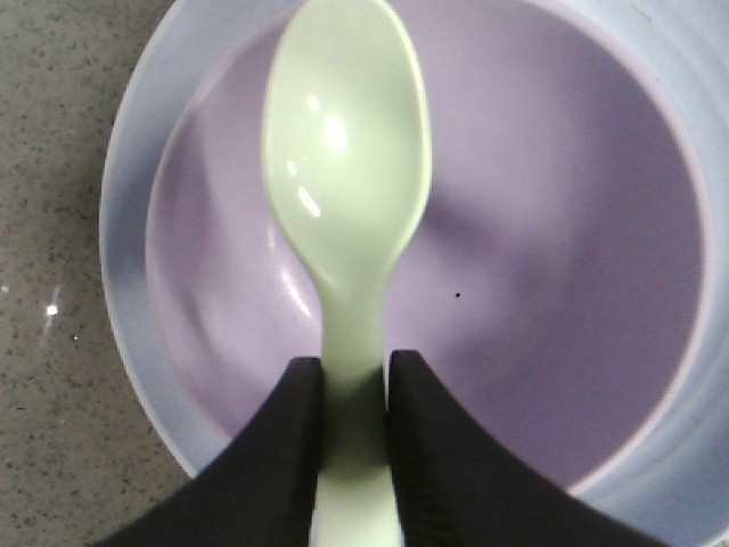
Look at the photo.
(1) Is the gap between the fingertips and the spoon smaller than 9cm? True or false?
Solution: true
